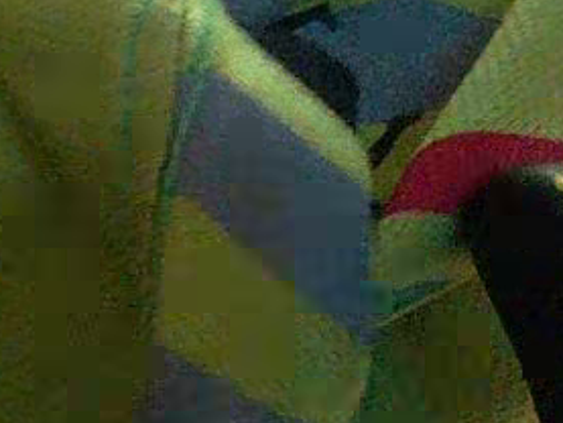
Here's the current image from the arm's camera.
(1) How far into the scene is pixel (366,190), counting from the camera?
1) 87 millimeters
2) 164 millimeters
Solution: 1
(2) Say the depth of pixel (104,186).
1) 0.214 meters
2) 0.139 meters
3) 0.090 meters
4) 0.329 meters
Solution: 3
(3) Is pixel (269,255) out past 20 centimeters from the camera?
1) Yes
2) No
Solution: 2
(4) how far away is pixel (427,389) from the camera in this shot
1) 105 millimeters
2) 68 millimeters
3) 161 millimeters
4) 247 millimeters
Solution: 1
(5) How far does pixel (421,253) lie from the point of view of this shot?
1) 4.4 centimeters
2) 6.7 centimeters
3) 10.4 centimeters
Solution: 3
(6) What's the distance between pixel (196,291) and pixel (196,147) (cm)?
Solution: 1.4 centimeters
